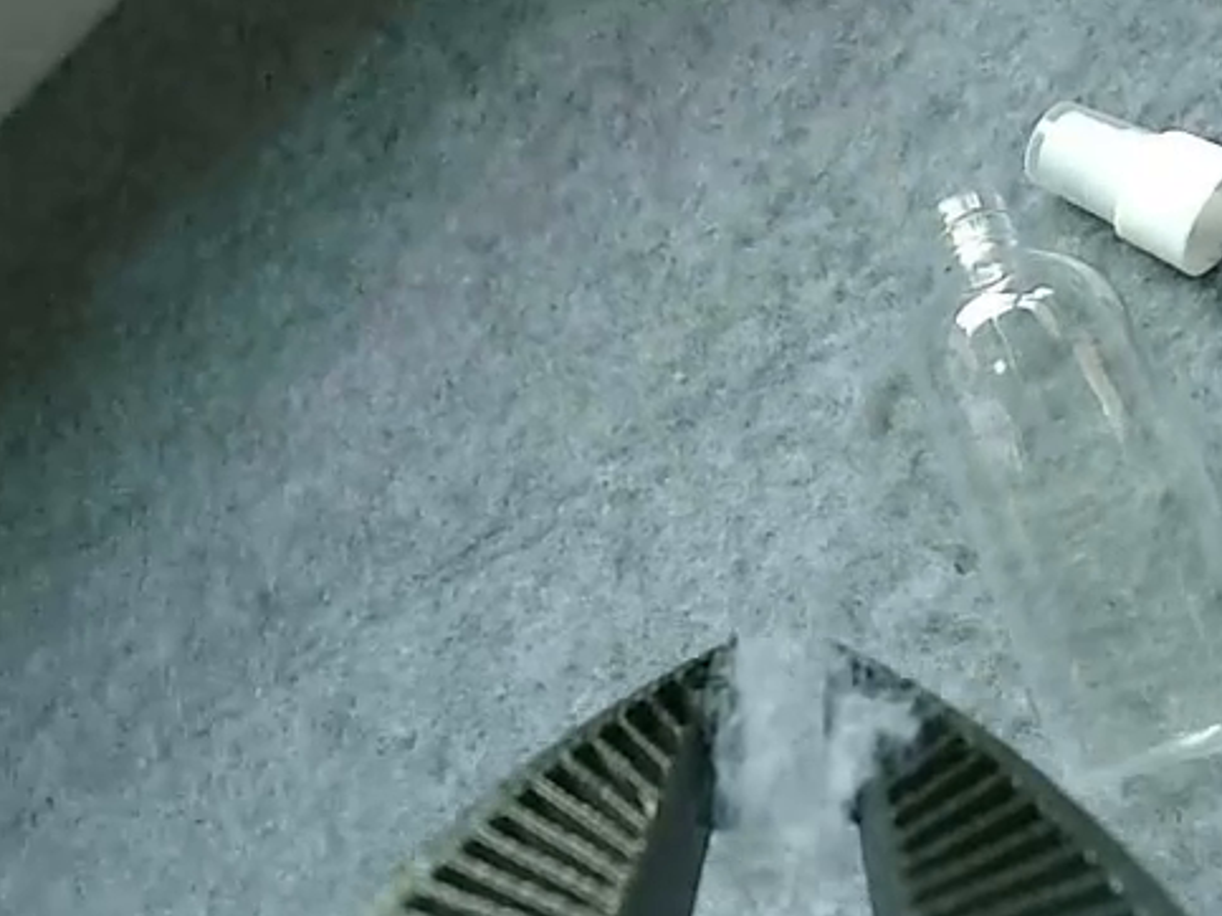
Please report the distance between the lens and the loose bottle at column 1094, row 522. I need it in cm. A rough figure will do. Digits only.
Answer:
21
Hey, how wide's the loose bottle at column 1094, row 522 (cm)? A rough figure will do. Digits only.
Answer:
4
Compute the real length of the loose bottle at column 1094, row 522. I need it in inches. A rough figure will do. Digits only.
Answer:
5
